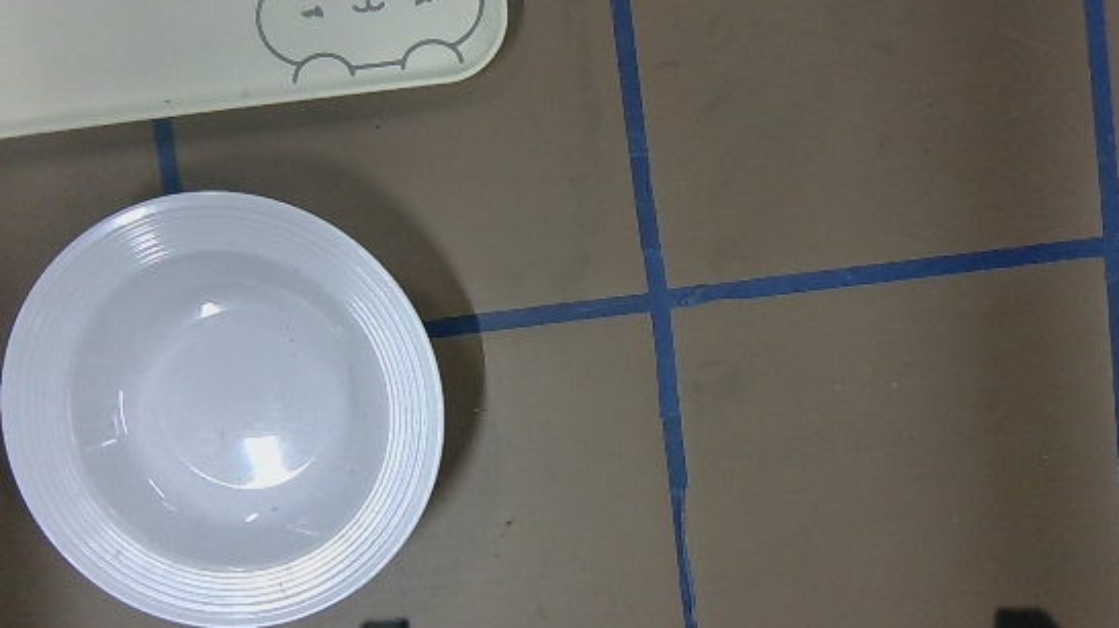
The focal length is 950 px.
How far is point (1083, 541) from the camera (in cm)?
50.7
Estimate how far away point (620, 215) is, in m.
0.493
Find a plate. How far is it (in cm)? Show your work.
Location: (224, 406)
Edge pixels: (3, 410), (440, 410)
Size in the image = 440 - 3 = 437 px
Physical size ≈ 22.0 cm
Depth = focal length × physical size / size in the image = 950 × 22.0 / 437 = 47.8 cm
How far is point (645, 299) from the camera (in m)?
0.497
